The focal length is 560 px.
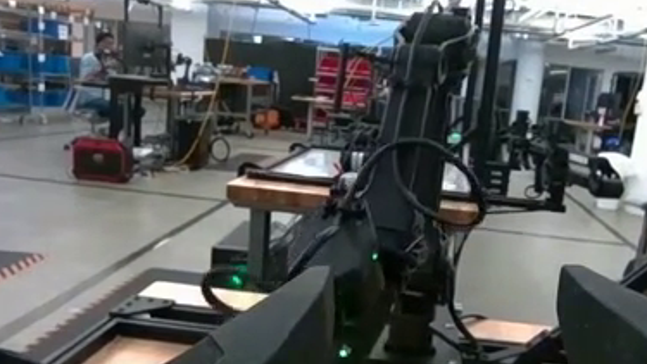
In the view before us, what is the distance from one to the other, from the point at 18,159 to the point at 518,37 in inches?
192.40

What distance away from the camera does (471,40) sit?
0.58 metres

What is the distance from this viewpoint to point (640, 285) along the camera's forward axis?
1.960 feet

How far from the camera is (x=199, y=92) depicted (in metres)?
5.64

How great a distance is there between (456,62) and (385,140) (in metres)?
0.11

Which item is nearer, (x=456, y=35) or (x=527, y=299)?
(x=456, y=35)

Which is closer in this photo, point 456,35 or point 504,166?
point 456,35

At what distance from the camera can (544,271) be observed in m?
3.45

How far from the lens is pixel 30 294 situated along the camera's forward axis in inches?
112.98

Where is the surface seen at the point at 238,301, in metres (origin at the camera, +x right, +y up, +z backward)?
(-0.118, -0.171, -0.823)

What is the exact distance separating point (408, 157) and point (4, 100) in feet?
19.63

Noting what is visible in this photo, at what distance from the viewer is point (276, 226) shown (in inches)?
80.01

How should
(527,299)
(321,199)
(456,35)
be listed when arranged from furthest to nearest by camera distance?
(527,299) > (321,199) > (456,35)

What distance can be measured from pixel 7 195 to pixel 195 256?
202.1cm

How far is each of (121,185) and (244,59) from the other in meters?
1.77

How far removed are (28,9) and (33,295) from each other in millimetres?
3735

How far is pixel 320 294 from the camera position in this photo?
0.09 meters

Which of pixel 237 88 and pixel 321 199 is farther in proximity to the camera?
pixel 237 88

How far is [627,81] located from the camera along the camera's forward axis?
4.91 m

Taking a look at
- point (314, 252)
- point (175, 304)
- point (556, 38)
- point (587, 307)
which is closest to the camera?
point (587, 307)

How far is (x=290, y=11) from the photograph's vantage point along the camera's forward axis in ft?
18.86

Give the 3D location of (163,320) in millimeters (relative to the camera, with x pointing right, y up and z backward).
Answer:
(-199, -175, -734)

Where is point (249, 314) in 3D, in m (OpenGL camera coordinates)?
(-0.010, -0.019, -0.083)
